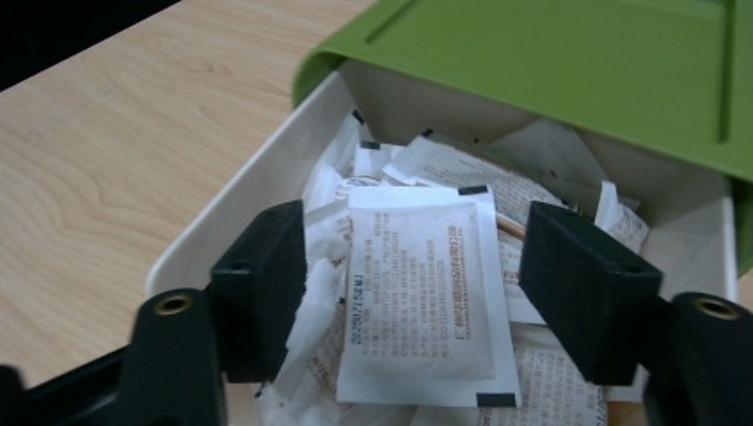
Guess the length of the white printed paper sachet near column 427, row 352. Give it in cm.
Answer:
Approximately 6.8 centimetres.
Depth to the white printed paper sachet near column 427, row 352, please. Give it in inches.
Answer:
The depth is 4.4 inches.
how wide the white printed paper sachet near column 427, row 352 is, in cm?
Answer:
4.8 centimetres, roughly.
